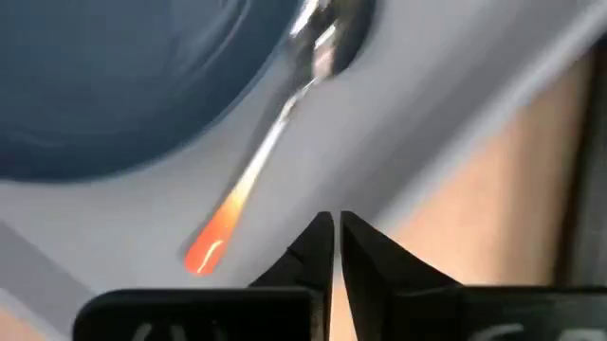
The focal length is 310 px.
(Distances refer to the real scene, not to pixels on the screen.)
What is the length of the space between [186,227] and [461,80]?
16.0 centimetres

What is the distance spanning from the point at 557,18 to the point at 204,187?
7.08 inches

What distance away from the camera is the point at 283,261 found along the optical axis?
0.068 meters

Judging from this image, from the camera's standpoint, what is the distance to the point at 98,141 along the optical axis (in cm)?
15.3

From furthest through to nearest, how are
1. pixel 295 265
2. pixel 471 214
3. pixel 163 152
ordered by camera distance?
1. pixel 471 214
2. pixel 163 152
3. pixel 295 265

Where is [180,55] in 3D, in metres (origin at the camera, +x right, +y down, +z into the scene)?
(-0.063, -0.056, 0.148)

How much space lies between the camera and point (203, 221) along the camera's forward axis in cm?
16.7

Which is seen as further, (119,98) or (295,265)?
(119,98)

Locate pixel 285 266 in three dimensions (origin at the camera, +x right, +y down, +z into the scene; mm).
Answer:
(-5, 21, 65)

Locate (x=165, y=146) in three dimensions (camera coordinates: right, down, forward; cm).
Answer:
(-6.6, -1.1, 14.0)

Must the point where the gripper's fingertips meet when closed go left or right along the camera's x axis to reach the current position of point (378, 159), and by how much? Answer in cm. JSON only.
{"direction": "right", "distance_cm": 2.4}

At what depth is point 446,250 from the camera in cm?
16.2

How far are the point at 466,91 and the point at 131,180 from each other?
6.94 inches

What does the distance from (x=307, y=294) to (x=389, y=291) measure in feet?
0.096

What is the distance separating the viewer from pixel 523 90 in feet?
0.402

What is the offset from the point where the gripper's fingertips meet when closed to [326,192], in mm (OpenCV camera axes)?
(-2, -7, 50)

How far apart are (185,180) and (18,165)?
75 millimetres

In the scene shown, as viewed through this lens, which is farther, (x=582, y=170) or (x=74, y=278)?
(x=74, y=278)

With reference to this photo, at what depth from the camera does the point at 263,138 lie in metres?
0.157

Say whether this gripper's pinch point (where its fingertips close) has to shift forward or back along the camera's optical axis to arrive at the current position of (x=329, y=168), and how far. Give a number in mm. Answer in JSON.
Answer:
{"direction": "forward", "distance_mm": 48}

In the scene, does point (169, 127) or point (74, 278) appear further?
point (74, 278)

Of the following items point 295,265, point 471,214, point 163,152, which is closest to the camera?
point 295,265

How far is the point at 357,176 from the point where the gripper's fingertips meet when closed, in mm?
51

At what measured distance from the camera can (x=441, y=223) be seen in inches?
6.31

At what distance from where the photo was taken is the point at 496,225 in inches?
6.22

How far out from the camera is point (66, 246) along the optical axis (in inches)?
6.87

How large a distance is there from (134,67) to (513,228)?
0.209 metres
